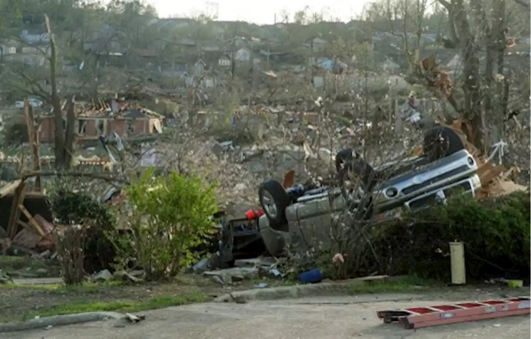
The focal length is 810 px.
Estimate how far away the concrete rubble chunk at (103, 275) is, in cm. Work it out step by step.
Endpoints: (91, 276), (112, 275)
Actual size ≈ 34.2 cm
Size in pixels = √((112 - 91)² + (276 - 275)²) = 21 px
Depth = focal length × actual size / size in pixels = 810 × 34.2 / 21 = 1319.1 cm
